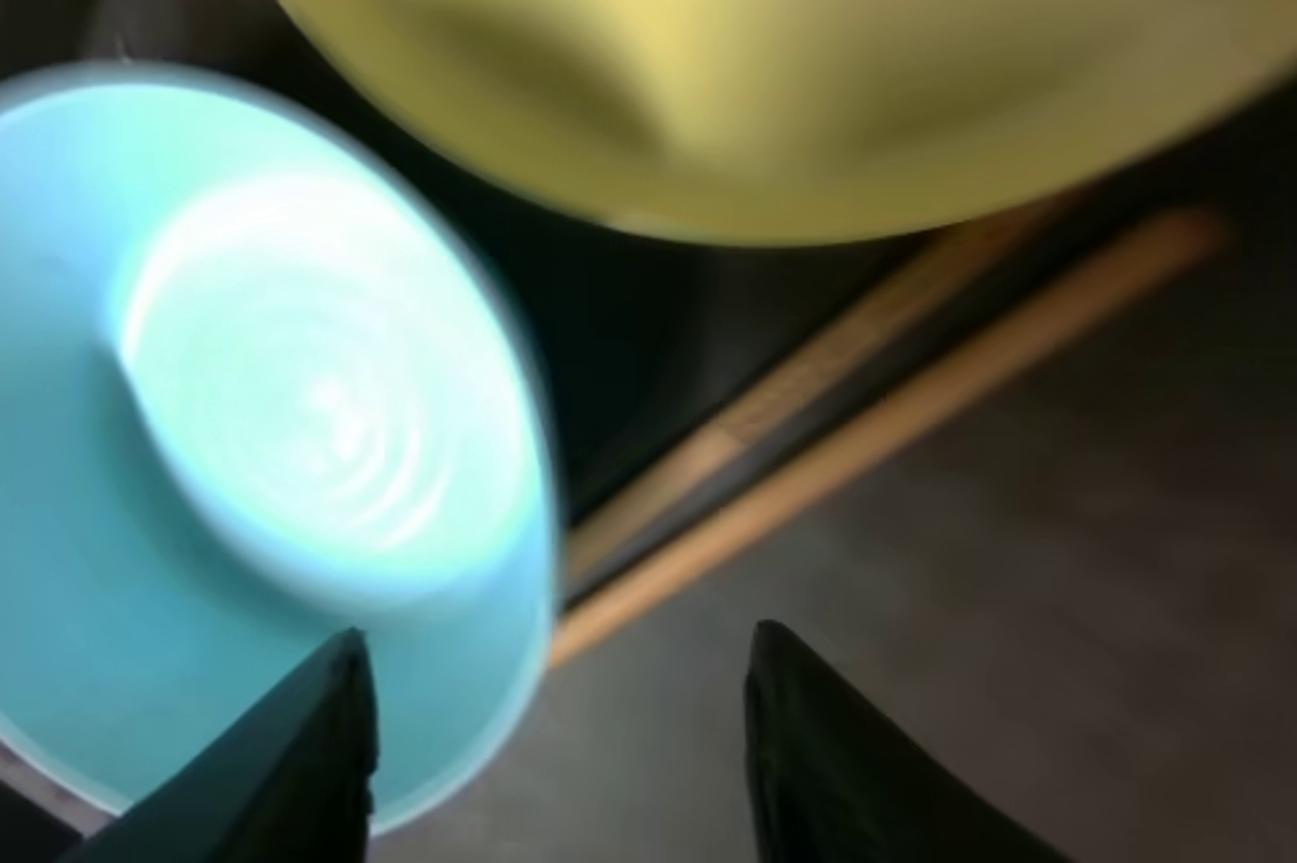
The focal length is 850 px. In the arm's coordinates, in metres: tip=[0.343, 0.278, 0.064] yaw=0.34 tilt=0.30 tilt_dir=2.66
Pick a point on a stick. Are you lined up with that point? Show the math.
Stick: at (1175, 239)
Going straight down, the gripper lands at: (623, 496)
Gap right in the picture ≈ 0.087 m
Gap up in the picture ≈ 0.050 m
Picture right, in the arm's axes = (cos(yaw), sin(yaw)) = (cos(0.34), sin(0.34)) = (0.943, 0.333)
Picture up, in the arm's axes = (-sin(yaw), cos(yaw)) = (-0.333, 0.943)
Move = gap right × picture right + gap up × picture up = 0.087 × (0.943, 0.333) + 0.050 × (-0.333, 0.943) = (0.065, 0.076) m
Goal = tip + move = (0.343, 0.278) + (0.065, 0.076) = (0.408, 0.354) m
Distance to move = √(0.065² + 0.076²) = 0.100 m
Lined up (within 0.02 m)? 0.100 ≥ 0.02, so no
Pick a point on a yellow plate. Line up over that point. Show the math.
Yellow plate: at (736, 82)
Going straight down, the gripper lands at: (623, 496)
Gap right in the picture ≈ 0.018 m
Gap up in the picture ≈ 0.074 m
Picture right, in the arm's axes = (cos(yaw), sin(yaw)) = (cos(0.34), sin(0.34)) = (0.943, 0.333)
Picture up, in the arm's axes = (-sin(yaw), cos(yaw)) = (-0.333, 0.943)
Move = gap right × picture right + gap up × picture up = 0.018 × (0.943, 0.333) + 0.074 × (-0.333, 0.943) = (-0.008, 0.076) m
Goal = tip + move = (0.343, 0.278) + (-0.008, 0.076) = (0.335, 0.354) m
Distance to move = √((-0.008)² + 0.076²) = 0.076 m
Already lined up (within 0.02 m)? 0.076 ≥ 0.02, so no
